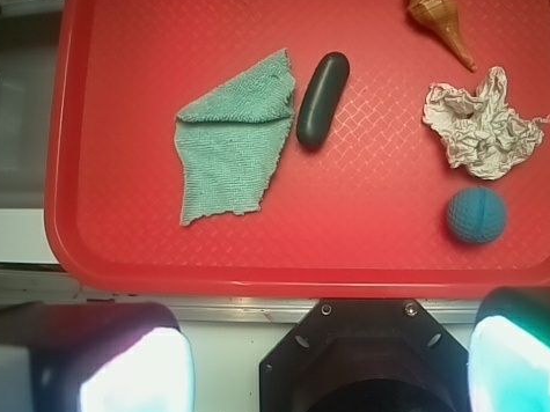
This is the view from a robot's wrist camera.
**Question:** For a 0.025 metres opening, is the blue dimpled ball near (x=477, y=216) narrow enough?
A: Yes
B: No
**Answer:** B

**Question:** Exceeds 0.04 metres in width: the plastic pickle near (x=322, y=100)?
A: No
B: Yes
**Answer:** A

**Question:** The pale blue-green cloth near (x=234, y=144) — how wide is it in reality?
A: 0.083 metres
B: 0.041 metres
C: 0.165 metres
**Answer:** A

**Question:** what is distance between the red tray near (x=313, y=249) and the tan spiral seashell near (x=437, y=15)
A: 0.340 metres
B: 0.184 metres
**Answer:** B

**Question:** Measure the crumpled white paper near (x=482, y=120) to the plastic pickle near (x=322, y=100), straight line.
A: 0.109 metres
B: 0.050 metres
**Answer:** A

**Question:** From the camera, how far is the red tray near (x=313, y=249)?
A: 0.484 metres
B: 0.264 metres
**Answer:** B

